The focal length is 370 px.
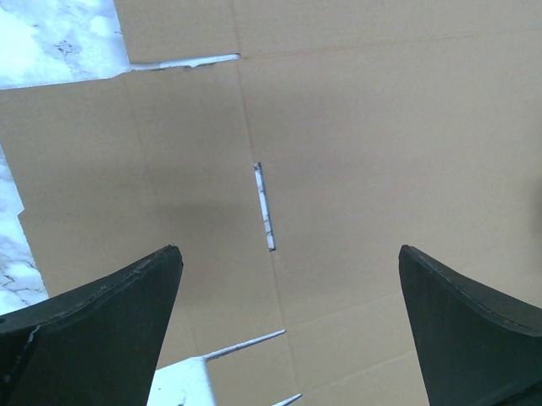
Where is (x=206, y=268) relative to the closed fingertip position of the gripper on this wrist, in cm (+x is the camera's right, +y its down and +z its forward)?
(-4.8, 2.1, 8.7)

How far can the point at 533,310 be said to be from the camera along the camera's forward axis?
78mm

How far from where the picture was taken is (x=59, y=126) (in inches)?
7.92

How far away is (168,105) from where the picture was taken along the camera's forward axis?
21.1cm

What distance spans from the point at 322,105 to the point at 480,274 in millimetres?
201

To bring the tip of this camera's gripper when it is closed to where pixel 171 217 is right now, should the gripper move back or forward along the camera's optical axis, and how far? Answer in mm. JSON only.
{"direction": "forward", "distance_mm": 75}

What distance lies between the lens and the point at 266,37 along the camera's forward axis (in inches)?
8.49

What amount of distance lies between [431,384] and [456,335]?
30 millimetres

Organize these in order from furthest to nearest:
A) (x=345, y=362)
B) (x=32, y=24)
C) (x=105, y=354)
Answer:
(x=345, y=362) → (x=32, y=24) → (x=105, y=354)

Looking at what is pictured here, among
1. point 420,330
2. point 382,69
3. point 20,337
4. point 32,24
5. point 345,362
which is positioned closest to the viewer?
point 20,337

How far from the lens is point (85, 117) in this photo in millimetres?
203

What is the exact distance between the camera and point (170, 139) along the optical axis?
0.706 ft

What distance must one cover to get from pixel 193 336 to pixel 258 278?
2.20 inches

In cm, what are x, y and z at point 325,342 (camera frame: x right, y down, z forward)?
(4.1, 10.5, 27.0)

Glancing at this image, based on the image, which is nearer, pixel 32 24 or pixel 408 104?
pixel 32 24

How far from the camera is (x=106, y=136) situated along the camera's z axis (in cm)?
20.7

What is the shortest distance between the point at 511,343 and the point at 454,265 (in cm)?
24.4

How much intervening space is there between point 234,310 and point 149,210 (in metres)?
0.09

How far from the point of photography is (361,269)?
264 mm

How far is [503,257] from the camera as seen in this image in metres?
0.30

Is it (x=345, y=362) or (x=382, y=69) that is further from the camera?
(x=345, y=362)

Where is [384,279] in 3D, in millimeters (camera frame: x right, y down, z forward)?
(87, 58, 271)

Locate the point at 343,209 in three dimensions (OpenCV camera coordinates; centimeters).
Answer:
(5.0, 0.4, 25.0)

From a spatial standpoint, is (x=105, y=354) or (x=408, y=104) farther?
(x=408, y=104)

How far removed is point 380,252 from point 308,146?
9.7 cm

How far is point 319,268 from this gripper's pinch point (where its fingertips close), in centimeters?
11.3

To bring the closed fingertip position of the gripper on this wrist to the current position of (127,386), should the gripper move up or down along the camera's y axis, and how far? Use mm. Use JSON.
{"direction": "down", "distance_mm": 32}
